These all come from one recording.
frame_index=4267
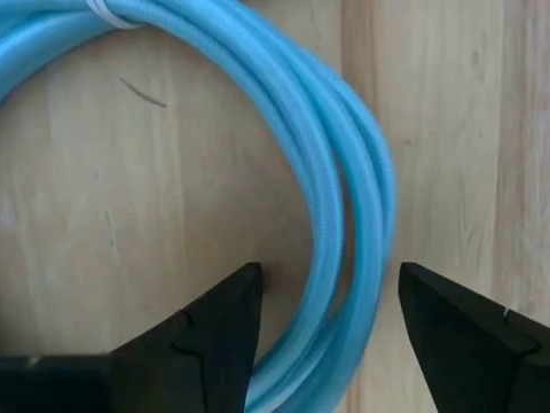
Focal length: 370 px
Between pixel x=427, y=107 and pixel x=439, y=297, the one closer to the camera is pixel x=439, y=297.
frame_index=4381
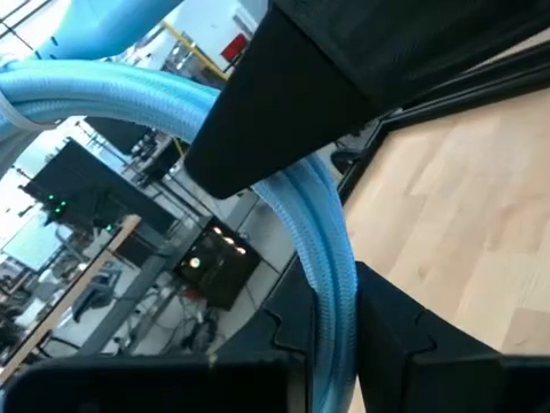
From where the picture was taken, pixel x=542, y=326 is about 25.3 centimeters away.
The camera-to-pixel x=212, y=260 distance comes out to 263.3 centimeters.
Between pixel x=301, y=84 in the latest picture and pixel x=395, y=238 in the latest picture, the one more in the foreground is pixel x=301, y=84 in the latest picture.
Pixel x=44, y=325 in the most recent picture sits 237.1 centimeters from the camera.
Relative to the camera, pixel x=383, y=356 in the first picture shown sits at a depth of 11.6 centimeters.
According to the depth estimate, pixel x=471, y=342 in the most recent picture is 6.1 centimeters from the camera.
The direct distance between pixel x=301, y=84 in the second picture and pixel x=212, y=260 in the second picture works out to 263.5 centimeters.
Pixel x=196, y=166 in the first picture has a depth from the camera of 10.7 centimeters.
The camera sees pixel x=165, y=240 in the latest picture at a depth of 271.9 centimeters.
